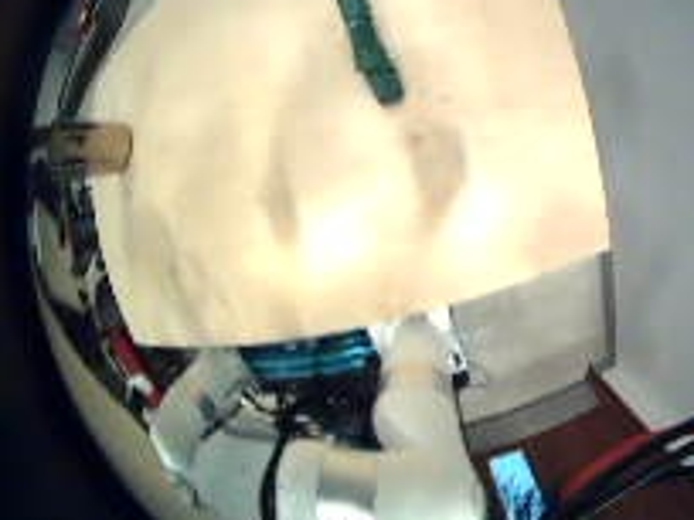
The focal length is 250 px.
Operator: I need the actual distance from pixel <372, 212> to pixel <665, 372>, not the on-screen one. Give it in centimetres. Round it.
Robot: 51 cm.
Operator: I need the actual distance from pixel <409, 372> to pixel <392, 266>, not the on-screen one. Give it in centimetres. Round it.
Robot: 14 cm.
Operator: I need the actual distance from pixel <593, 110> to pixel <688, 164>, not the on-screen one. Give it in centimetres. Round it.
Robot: 21 cm.
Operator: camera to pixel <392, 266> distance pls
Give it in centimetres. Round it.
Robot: 36 cm.
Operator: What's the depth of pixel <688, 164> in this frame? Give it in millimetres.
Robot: 74 mm.
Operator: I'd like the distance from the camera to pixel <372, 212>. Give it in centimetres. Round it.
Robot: 35 cm.
